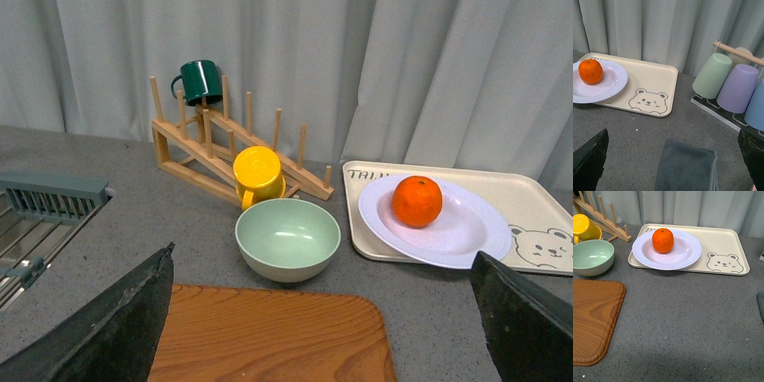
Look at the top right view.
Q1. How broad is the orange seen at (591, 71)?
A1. 2.8 inches.

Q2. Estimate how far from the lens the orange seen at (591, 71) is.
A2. 18.9 inches.

